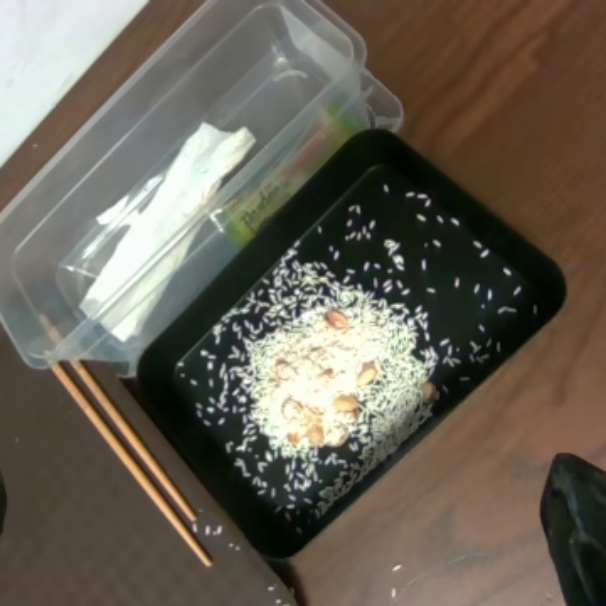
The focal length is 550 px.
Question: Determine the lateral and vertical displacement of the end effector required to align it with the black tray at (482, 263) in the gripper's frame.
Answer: The gripper should go 151 mm to the right and 65 mm down.

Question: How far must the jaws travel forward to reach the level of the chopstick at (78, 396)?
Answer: About 331 mm.

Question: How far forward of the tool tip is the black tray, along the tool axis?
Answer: 292 mm.

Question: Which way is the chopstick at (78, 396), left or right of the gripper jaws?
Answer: It's left for the chopstick at (78, 396).

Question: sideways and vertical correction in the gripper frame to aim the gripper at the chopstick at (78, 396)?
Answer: In gripper coordinates, pointing the fingers straight at the chopstick at (78, 396) calls for a shift of 169 mm to the left and 206 mm down.

